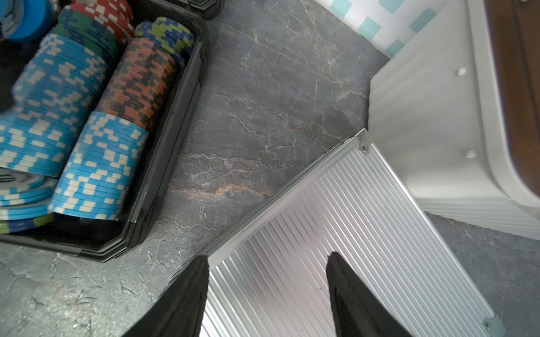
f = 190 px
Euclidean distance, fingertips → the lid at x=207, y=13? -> About 230mm straight-line.
